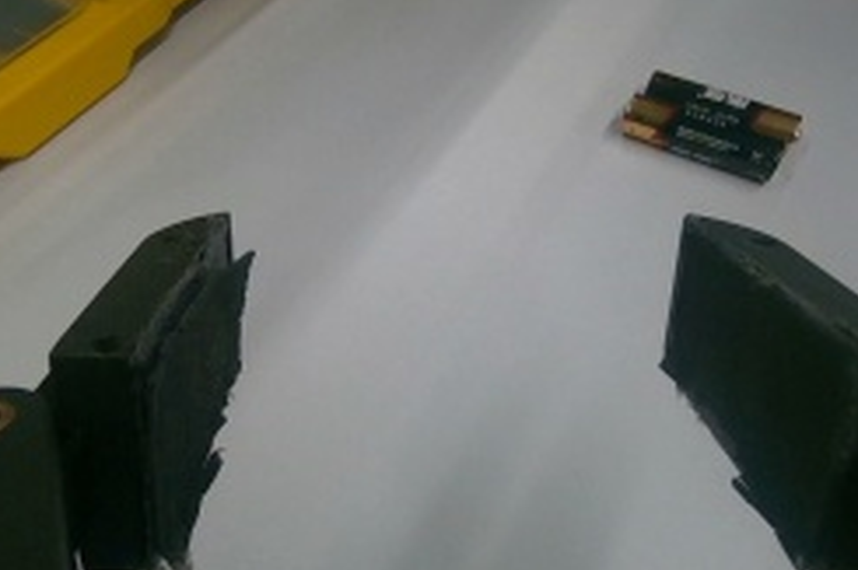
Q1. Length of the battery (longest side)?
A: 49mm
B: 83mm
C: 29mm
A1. A

